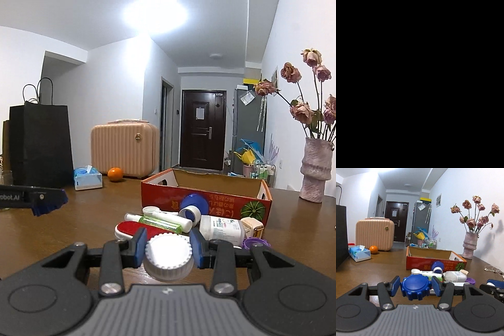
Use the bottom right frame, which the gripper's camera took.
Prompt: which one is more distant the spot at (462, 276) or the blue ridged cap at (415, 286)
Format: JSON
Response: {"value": "spot at (462, 276)"}

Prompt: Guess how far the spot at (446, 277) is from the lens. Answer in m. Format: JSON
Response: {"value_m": 0.399}

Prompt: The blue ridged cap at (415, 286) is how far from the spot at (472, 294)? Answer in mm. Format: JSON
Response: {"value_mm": 81}

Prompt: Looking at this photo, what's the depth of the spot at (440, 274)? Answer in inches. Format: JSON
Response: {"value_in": 15.8}

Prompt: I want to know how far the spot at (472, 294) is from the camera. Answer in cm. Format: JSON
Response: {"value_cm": 8.2}

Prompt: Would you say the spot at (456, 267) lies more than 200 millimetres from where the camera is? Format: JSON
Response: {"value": true}

